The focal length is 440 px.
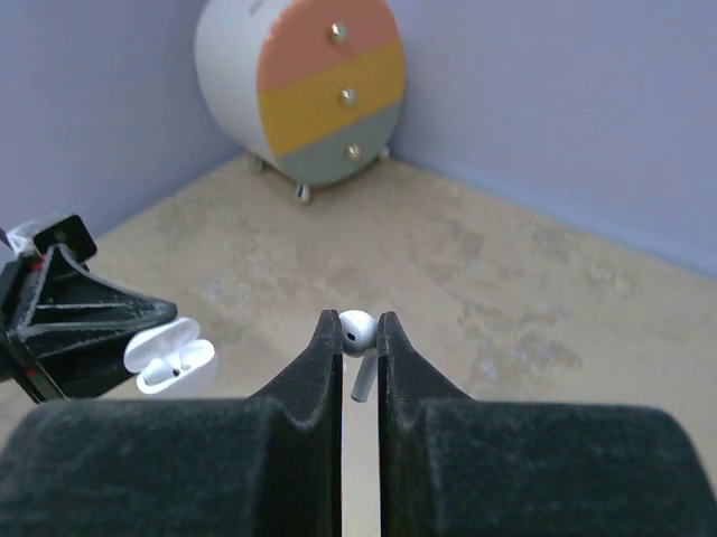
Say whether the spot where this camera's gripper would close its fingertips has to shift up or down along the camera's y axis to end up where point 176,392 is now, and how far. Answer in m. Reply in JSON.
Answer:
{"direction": "down", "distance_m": 0.056}

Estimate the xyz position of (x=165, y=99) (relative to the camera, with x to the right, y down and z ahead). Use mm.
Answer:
(-298, -261, 647)

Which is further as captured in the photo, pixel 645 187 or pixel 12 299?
pixel 645 187

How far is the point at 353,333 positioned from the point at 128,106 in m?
0.648

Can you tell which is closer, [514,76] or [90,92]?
[514,76]

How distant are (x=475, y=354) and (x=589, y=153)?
280 millimetres

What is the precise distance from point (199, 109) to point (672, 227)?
0.678 m

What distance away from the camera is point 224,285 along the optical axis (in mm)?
533

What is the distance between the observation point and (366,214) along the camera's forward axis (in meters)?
0.606

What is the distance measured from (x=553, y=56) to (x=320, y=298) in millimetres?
371

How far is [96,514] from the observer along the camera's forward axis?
0.030m

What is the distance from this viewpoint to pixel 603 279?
1.607ft

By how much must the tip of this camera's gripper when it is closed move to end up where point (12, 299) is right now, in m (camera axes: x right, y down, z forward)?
(-0.216, -0.001, 0.117)

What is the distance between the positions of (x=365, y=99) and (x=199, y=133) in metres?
0.300

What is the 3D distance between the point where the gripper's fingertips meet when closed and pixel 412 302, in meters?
0.344

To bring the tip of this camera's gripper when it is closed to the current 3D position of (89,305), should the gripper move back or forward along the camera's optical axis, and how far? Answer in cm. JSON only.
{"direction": "forward", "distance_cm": 12.2}

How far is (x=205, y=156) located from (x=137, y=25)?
20.8 cm

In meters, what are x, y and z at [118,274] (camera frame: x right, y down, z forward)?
(-0.320, 0.000, 0.563)

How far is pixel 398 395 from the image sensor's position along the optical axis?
78 mm

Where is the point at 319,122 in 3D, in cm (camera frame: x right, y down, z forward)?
(-5.8, -19.1, 55.2)

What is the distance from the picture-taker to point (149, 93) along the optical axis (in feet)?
2.060

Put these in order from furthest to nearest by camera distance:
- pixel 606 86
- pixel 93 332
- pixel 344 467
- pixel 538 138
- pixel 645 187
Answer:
pixel 538 138
pixel 645 187
pixel 606 86
pixel 93 332
pixel 344 467

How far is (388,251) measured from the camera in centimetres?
55.1

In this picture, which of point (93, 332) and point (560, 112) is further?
point (560, 112)

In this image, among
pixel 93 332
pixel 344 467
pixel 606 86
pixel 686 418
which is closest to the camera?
pixel 344 467

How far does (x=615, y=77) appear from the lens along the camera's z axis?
448 millimetres

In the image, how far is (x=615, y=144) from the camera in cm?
48.7
